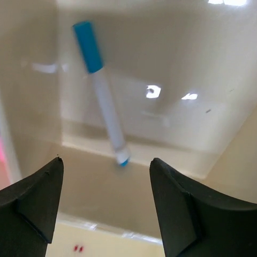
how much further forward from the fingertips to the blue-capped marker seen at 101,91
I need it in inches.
1.8 inches
